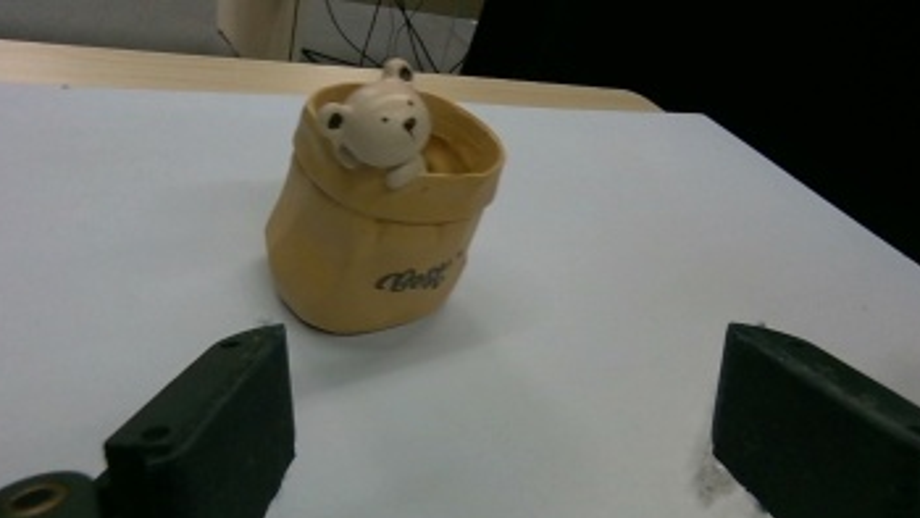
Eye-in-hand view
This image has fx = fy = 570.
A gripper closing on the pouch at (382,214) needs an opening of about 7.2 cm.
The estimated depth of the pouch at (382,214) from the camera is 19.4 cm.
